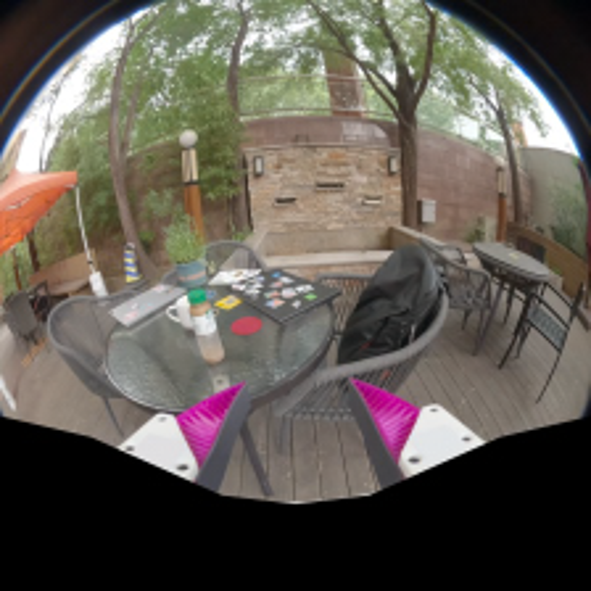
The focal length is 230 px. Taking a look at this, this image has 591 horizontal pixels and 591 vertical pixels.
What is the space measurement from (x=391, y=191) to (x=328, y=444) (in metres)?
3.664

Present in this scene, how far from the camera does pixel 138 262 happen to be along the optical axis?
3.103m

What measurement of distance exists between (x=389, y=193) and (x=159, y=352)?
3.803m

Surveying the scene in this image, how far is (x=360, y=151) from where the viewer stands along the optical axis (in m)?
3.006

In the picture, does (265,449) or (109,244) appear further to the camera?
(109,244)

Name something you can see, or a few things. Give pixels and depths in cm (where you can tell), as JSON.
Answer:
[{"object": "small bottle", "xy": [204, 323], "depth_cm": 44.1}, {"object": "orange umbrella", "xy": [27, 207]}, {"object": "metal chair", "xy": [426, 339], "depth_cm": 49.4}, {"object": "round glass table", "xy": [159, 370]}]

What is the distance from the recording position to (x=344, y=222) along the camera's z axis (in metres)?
3.498

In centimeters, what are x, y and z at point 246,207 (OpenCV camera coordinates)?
(-75.2, -134.9, 334.3)

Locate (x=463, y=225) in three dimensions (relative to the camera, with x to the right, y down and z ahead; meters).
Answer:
(3.410, -1.399, 3.604)

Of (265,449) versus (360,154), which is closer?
(265,449)

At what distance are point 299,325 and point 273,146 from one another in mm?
3340

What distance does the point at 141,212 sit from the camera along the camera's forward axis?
10.936 feet

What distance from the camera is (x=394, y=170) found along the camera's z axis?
3.047m

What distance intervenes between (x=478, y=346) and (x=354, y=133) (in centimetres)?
354.9

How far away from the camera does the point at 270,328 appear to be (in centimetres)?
59.2

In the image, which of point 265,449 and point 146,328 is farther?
point 265,449

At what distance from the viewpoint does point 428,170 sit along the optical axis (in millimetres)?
3201

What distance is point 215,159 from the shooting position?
8.220ft
